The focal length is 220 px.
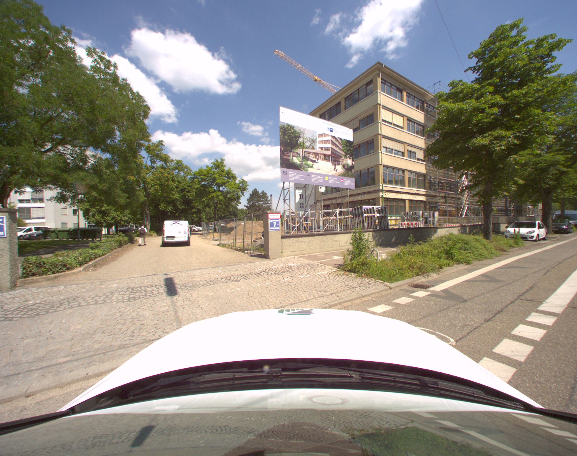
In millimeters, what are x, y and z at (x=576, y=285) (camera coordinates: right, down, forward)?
(6300, 1283, 4789)

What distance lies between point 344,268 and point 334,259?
58.2 inches

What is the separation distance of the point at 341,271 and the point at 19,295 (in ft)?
25.9

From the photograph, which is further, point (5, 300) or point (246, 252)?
point (246, 252)

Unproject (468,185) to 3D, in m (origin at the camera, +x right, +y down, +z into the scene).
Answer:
(10.13, -2.37, 12.43)

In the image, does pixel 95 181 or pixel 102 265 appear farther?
pixel 95 181

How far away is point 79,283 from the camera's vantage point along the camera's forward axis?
5790 millimetres

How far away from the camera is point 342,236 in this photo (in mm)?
11405

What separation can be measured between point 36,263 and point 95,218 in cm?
4081

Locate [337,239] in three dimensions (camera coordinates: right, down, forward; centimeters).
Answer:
(235, 65, 1121)

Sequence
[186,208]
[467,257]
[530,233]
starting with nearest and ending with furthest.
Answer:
[467,257]
[530,233]
[186,208]

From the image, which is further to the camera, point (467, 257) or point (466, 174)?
point (466, 174)

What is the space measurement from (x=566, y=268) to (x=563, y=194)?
29303 millimetres

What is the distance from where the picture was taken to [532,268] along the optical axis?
6.55 meters

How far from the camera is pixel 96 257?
9073 mm

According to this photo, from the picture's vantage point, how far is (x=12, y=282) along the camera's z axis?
5.29 metres

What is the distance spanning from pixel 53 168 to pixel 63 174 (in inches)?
35.5

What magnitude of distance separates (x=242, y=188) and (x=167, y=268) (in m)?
28.2

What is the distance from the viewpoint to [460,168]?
42.6 feet

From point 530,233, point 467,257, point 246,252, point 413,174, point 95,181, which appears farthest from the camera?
point 413,174

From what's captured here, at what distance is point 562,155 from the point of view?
48.1 feet

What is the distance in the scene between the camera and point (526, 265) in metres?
7.06

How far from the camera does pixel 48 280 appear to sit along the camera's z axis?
587 cm
